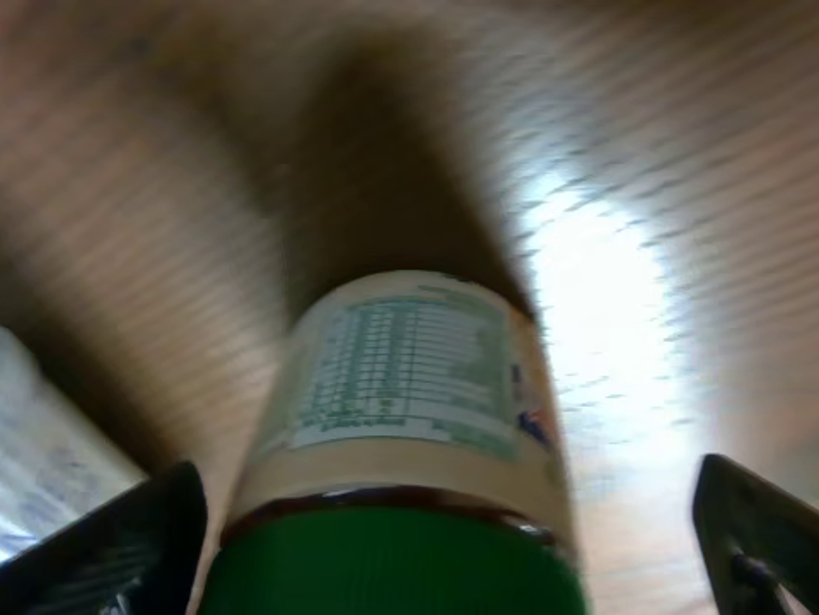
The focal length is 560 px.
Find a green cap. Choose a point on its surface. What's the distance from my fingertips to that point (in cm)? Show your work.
Where the fingertips would meet: pixel (439, 508), depth: about 9.5 cm
Green cap: pixel (367, 561), depth: about 7.4 cm
Ahead = object depth - fingertip depth = 7.4 - 9.5 = -2.1 cm
Right of the fingertips: about -1.0 cm
Down from the fingertips: about -0.1 cm
Total distance = sqrt(ahead^2 + right^2 + down^2) = sqrt((-2.1)^2 + (-1.0)^2 + (-0.1)^2) = 2.3 cm
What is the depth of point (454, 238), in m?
0.12
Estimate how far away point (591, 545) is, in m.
0.20
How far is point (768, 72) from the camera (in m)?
0.10
